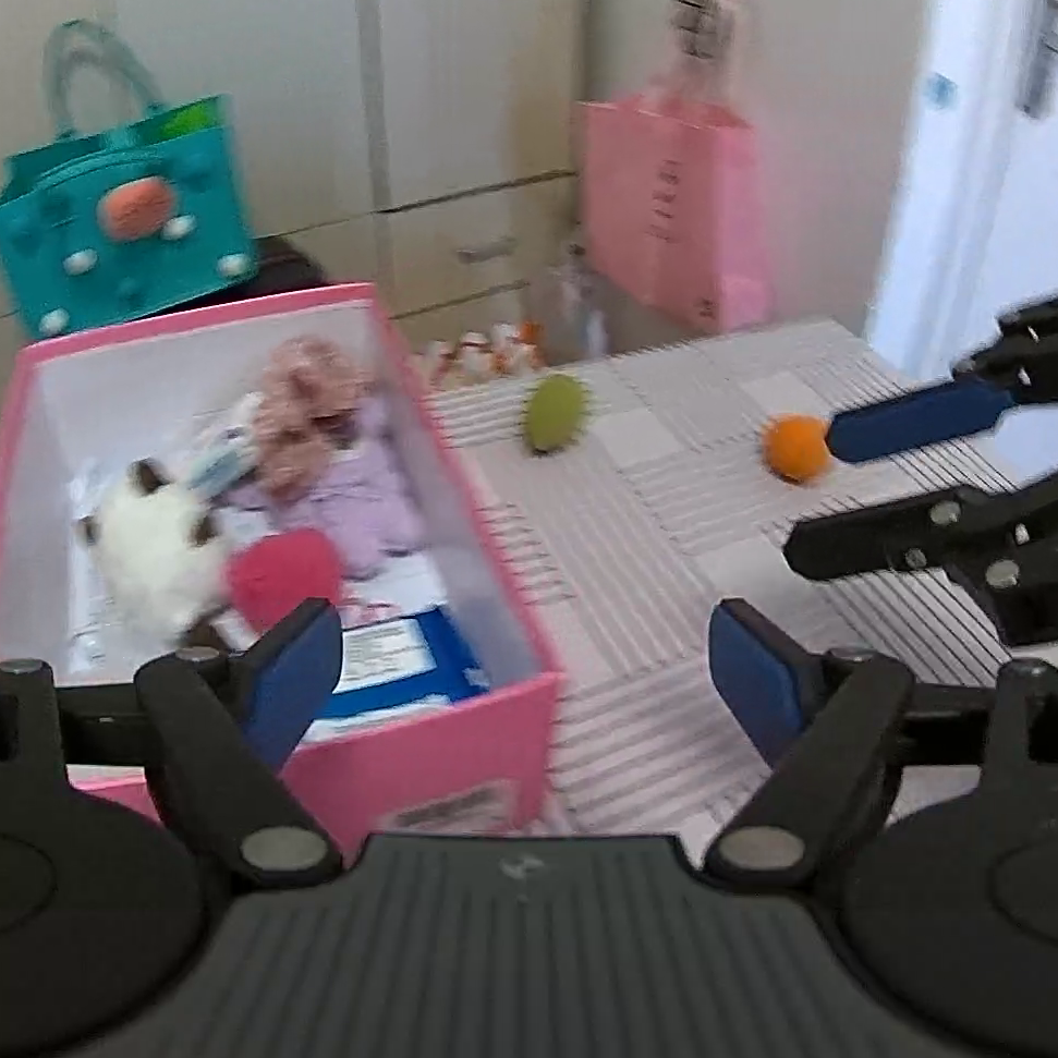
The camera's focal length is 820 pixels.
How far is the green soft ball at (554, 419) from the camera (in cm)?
52.6
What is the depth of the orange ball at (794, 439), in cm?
50.8
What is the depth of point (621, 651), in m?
0.393
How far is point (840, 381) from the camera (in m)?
0.593
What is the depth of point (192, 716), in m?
0.084
